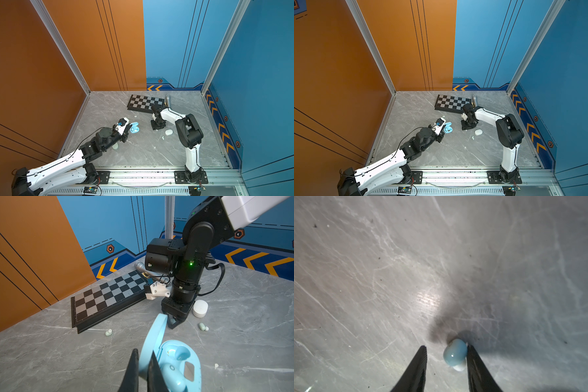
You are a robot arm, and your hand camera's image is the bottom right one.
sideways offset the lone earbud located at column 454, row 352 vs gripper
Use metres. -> right 0.007
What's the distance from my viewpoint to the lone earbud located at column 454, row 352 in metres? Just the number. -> 0.089
